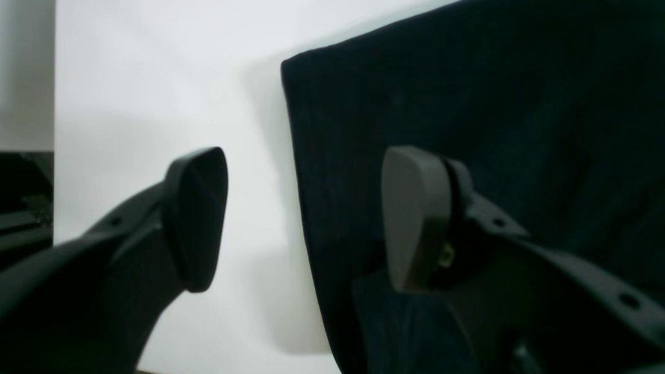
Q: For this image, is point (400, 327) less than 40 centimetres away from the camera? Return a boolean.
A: true
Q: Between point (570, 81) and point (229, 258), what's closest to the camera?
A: point (570, 81)
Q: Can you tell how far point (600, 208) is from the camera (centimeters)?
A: 19.6 centimetres
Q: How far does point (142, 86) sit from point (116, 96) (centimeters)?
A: 2.0 centimetres
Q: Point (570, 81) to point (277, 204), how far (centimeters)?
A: 18.6 centimetres
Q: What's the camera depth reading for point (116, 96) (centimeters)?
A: 22.8 centimetres
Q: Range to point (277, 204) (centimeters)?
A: 23.0 centimetres
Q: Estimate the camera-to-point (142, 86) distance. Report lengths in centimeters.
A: 22.7 centimetres
